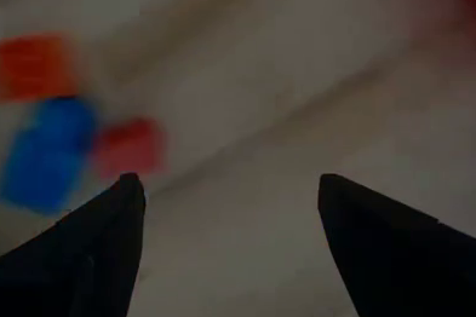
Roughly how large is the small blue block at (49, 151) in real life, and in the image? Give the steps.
Physical size ~ 6.0 cm
Endpoints: (29, 208), (69, 98)
Size in pixels = sqrt((69 - 29)**2 + (208 - 98)**2) = 117 px
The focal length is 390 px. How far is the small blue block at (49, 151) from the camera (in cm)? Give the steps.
Distance = focal length * physical size / size in pixels = 390 * 6.0 / 117 = 20.0 cm
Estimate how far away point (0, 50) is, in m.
0.19
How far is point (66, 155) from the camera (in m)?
0.20
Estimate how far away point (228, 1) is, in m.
0.21
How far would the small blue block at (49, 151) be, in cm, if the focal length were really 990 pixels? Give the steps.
Distance = focal length * physical size / size in pixels = 990 * 6.0 / 117 = 50.8 cm
